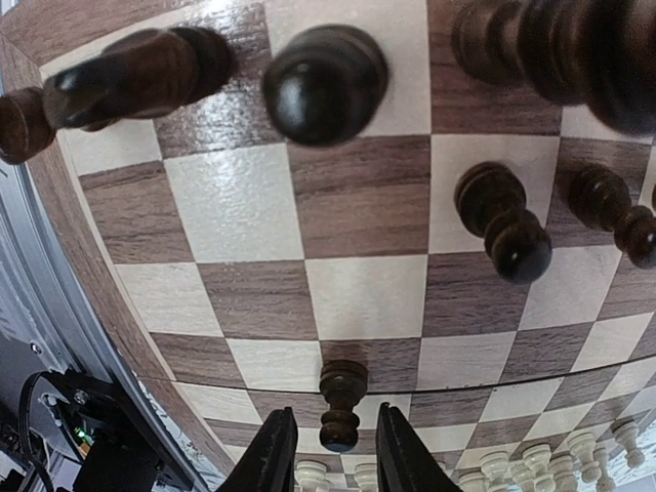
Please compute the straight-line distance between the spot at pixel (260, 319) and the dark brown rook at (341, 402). approx. 3.4 centimeters
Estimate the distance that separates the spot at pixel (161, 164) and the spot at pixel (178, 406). approx. 11.6 centimeters
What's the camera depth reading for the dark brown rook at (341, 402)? approx. 9.6 centimeters
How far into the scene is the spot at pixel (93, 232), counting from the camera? approx. 8.8 centimeters
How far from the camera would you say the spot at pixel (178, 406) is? approx. 13.8 centimeters
